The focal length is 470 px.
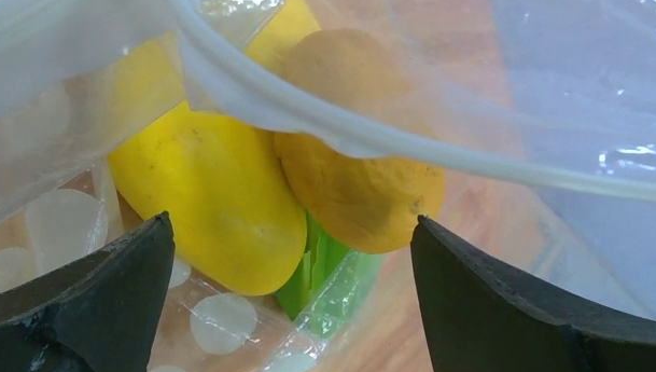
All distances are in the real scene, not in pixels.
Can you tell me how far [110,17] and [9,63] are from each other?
40 mm

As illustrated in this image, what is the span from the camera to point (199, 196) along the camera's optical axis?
16.4cm

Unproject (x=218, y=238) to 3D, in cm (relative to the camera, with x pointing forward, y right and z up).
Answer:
(16.9, -4.0, -1.9)

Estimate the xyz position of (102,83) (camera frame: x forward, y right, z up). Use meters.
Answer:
(0.172, -0.086, 0.039)

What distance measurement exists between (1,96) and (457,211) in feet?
1.14

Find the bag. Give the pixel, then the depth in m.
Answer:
(586,50), 0.504 m

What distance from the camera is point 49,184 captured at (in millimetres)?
165

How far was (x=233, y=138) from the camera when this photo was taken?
0.17 metres

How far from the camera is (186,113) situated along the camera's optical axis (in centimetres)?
16.4

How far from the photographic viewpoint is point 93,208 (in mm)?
174

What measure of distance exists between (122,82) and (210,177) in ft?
0.17

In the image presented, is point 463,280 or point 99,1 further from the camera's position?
point 99,1

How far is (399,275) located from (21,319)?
0.29m

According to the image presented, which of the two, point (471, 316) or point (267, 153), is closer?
point (471, 316)

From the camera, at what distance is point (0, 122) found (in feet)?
0.51

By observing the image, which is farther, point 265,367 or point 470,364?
point 265,367

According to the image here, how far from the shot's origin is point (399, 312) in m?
0.33

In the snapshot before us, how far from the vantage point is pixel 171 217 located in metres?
0.16
